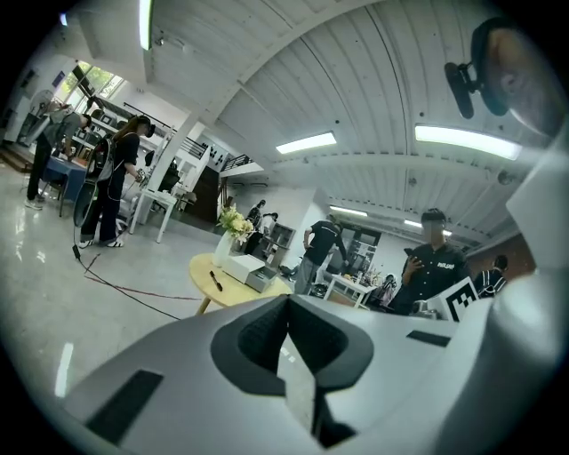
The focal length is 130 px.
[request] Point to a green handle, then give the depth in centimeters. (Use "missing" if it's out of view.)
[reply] missing
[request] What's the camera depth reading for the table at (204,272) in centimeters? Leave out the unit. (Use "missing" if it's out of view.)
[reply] 54
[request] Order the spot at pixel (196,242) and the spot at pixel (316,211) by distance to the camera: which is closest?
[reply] spot at pixel (196,242)
